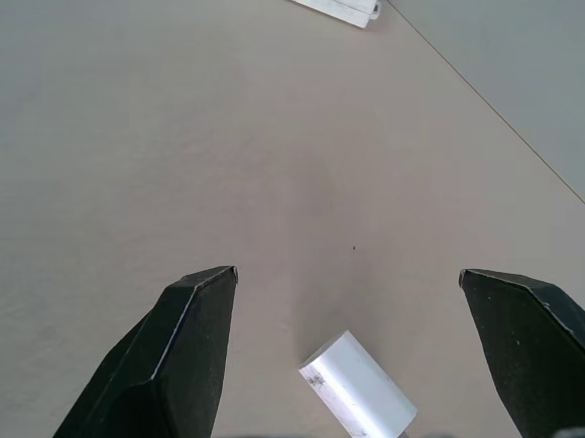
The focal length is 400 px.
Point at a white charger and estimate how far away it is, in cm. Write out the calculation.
Position in the image: (359, 392)
Edges: (340, 422), (391, 378)
Size in the image = √((391 - 340)² + (422 - 378)²) = 67 px
Real size ≈ 3.0 cm
Depth = focal length × real size / size in the image = 400 × 3.0 / 67 = 17.9 cm
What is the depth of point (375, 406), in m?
0.172
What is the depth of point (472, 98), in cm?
35.3
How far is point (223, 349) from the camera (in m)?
0.090
